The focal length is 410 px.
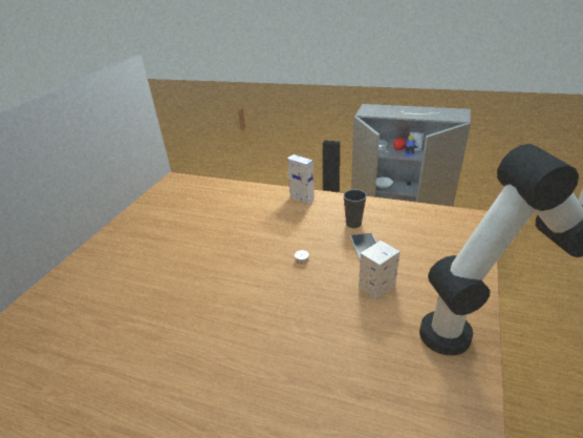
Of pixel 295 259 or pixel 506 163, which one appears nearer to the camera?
pixel 506 163

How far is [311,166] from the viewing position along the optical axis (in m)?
1.469

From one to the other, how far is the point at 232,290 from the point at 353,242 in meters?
0.416

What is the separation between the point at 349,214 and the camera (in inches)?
53.51

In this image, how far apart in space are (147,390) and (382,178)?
198.3 centimetres

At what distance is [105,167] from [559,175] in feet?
4.407

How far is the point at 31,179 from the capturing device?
1.195 meters

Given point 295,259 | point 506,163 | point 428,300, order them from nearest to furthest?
1. point 506,163
2. point 428,300
3. point 295,259

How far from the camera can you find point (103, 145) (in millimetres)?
1441

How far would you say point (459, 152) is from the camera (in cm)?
216.9

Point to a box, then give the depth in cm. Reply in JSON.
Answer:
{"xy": [379, 269], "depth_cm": 104.6}

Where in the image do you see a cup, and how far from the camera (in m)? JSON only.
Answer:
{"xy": [354, 207], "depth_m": 1.333}

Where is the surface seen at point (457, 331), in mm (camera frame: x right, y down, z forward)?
(378, 256, 932)

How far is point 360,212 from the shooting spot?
4.434 ft

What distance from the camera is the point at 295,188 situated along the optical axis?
1.539 meters

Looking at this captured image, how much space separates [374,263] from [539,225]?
0.366 meters

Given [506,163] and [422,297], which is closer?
[506,163]

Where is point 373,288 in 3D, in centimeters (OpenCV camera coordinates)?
(21.9, 18.5, 109.3)

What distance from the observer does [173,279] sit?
1220 mm
